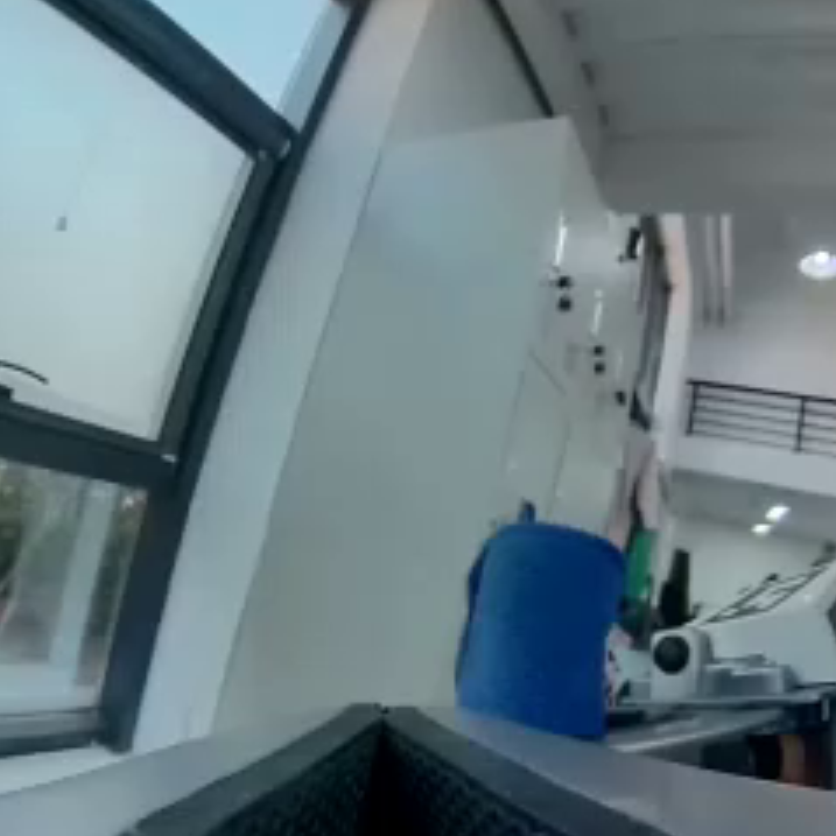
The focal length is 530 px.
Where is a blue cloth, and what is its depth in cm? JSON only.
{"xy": [540, 589], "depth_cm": 14.5}
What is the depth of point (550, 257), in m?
0.836
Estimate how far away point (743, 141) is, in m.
1.900
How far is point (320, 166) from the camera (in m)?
1.215
